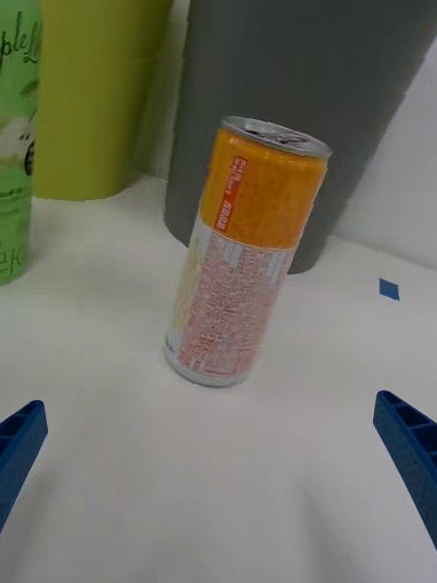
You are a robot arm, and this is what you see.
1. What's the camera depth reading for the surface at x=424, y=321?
0.387m.
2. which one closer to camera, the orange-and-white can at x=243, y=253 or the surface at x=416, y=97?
The orange-and-white can at x=243, y=253.
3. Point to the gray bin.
x=303, y=73
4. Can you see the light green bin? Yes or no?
Yes.
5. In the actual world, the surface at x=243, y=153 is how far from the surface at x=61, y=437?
0.144m.
